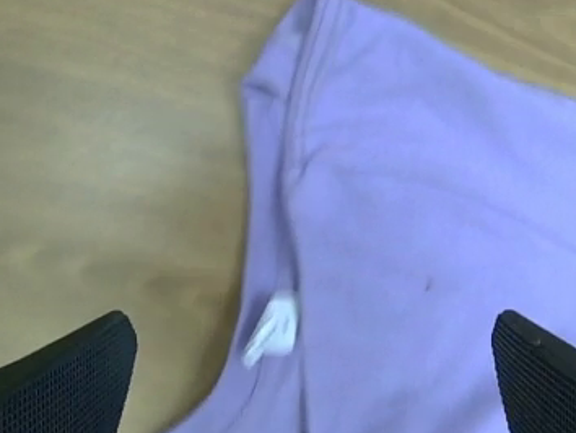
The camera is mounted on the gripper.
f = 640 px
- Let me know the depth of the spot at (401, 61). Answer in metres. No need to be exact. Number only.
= 0.29
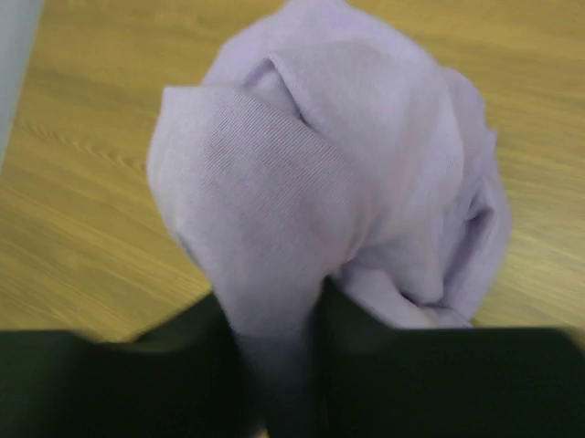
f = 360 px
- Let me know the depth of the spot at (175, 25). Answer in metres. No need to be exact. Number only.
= 0.38
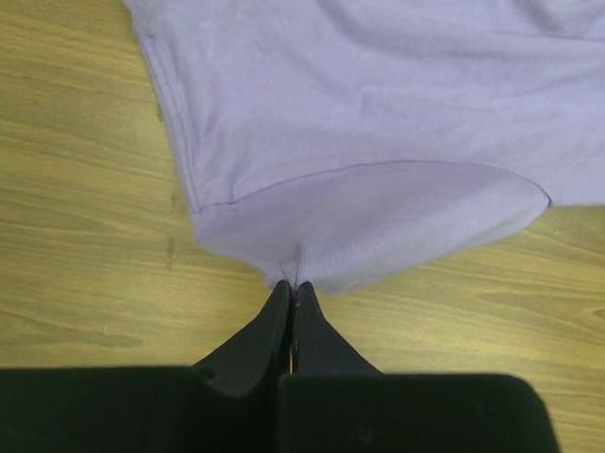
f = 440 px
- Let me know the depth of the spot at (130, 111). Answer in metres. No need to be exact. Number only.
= 0.29
